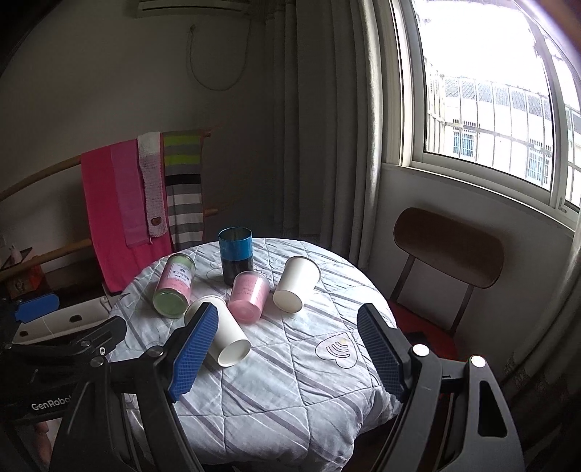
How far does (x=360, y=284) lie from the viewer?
17.53 inches

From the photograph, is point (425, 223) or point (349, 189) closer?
point (425, 223)

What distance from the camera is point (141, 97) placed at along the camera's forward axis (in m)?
0.948

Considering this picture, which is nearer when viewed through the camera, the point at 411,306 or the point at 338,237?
the point at 411,306

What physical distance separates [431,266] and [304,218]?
78.6cm

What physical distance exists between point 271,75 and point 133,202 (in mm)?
1354

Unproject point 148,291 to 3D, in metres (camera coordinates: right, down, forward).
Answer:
(-0.297, 0.094, 0.409)

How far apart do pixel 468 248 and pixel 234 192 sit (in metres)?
1.458

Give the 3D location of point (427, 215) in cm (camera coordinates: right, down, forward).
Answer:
(50.1, -11.4, 67.2)

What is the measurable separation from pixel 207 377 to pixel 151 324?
0.157 m

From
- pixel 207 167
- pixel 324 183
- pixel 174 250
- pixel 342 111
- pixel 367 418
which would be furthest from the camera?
pixel 207 167

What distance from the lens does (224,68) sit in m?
1.153

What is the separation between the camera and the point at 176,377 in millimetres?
65

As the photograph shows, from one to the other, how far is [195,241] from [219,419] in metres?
1.131

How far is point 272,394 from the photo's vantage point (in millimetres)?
228

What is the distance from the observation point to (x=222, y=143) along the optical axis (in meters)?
1.380

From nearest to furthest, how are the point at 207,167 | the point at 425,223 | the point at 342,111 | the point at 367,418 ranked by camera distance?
the point at 367,418 → the point at 425,223 → the point at 342,111 → the point at 207,167

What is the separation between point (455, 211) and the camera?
0.617 meters

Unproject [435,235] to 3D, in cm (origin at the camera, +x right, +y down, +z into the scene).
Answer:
(51.8, -4.3, 64.4)

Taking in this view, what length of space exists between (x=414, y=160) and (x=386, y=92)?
13.06 inches

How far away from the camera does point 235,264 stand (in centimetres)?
41.9

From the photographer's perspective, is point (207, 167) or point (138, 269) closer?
point (138, 269)

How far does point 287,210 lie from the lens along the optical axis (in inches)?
53.68
